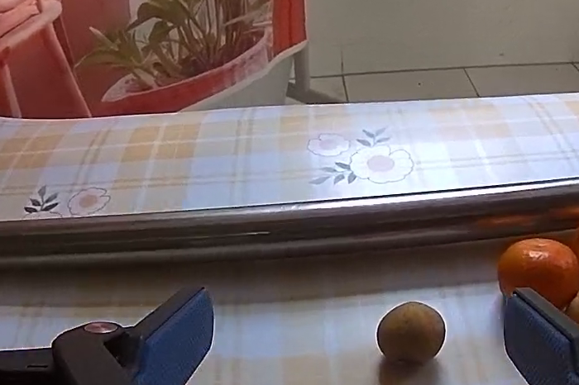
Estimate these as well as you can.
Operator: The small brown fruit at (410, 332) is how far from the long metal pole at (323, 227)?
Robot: The estimated distance from the small brown fruit at (410, 332) to the long metal pole at (323, 227) is 7.4 centimetres.
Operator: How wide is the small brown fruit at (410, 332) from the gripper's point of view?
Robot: The small brown fruit at (410, 332) measures 2.8 centimetres across.
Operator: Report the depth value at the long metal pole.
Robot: Measured from the camera, the long metal pole is 29.9 centimetres away.
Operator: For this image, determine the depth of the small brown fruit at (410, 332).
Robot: Seen from the camera, the small brown fruit at (410, 332) lies at a depth of 24.8 centimetres.
